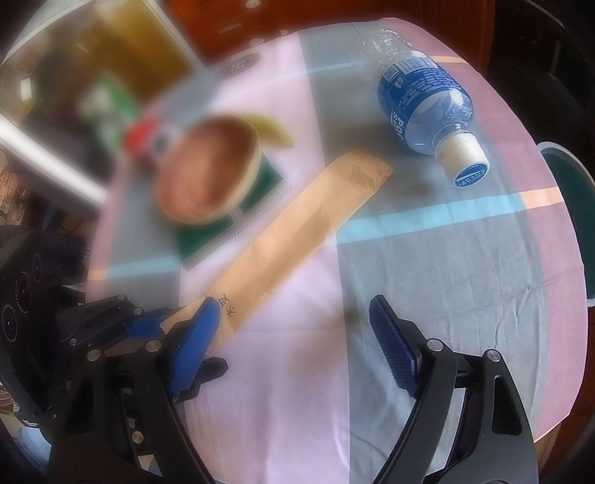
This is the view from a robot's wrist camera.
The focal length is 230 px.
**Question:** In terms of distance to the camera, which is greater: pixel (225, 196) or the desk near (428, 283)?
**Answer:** pixel (225, 196)

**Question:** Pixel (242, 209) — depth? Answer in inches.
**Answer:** 6.9

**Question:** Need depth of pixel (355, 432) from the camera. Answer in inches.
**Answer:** 4.0

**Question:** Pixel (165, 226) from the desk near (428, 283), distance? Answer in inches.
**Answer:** 9.1

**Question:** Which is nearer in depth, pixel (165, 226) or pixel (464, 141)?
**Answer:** pixel (464, 141)

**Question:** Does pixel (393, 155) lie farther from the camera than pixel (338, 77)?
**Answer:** no

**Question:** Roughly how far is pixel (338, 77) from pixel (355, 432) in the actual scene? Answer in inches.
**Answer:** 12.5

